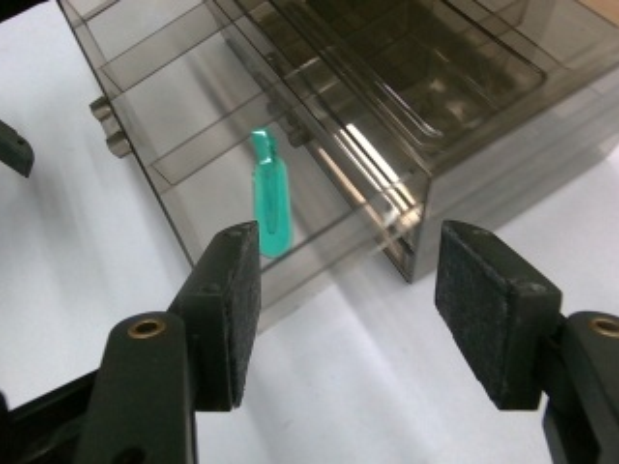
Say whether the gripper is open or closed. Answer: The gripper is open.
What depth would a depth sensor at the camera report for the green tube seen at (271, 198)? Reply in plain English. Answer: I'd estimate 168 millimetres.
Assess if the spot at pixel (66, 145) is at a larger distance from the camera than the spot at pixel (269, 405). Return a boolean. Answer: True
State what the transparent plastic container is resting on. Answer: The container is resting on a white surface.
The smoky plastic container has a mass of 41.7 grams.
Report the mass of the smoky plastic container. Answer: The smoky plastic container has a mass of 41.7 grams.
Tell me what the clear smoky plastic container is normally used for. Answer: It is normally used for storing and organising small items.
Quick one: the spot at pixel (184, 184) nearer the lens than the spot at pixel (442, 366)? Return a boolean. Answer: False
